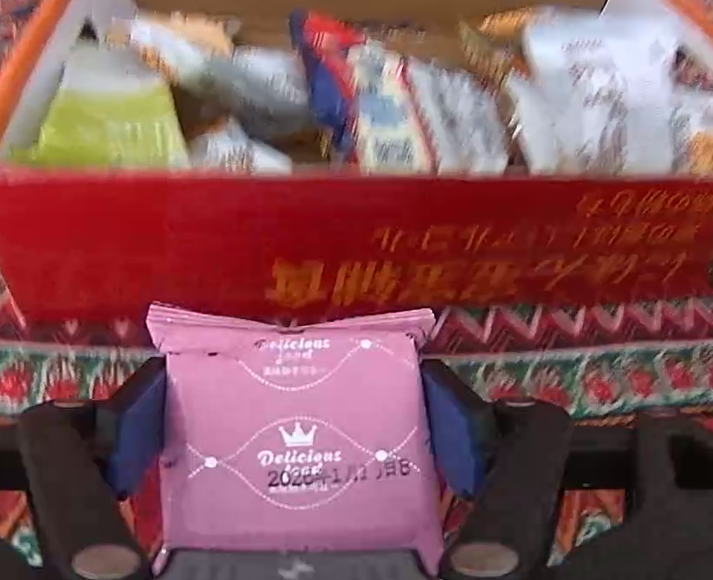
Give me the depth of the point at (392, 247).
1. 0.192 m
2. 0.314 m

1

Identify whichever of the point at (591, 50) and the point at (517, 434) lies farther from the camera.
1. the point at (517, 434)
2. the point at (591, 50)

2

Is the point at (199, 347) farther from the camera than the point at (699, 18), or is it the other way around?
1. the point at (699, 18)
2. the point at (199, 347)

1

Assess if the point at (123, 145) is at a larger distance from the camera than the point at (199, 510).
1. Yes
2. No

1

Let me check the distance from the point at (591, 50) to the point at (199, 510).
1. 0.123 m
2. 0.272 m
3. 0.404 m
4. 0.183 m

4

